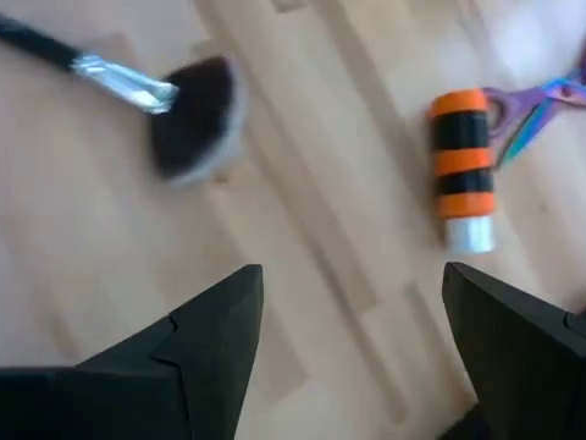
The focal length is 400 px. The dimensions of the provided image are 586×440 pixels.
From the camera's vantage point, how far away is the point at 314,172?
241 mm

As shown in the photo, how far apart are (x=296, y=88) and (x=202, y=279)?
0.12 meters

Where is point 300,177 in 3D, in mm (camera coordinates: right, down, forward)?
(5, -25, 239)

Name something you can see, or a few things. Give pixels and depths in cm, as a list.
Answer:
- orange-and-black paint bottle (463, 165): 23.1 cm
- broad-headed brush (187, 104): 21.8 cm

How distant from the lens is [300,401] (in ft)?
0.75

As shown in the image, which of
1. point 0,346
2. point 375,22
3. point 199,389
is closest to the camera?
point 199,389

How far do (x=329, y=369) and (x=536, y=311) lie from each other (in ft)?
0.59

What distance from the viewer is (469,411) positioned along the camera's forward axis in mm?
255

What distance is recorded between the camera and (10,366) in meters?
0.20

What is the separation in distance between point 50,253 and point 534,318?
21.3 centimetres

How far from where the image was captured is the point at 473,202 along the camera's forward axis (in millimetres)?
231

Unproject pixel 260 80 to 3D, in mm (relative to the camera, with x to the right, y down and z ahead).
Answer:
(-19, -83, 237)

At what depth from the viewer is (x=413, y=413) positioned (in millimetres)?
246

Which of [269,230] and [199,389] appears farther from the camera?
[269,230]

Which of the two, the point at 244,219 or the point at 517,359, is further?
the point at 244,219

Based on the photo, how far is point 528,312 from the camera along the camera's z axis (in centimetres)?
7.1

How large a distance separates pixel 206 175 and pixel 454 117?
151mm

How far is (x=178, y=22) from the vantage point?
0.747ft
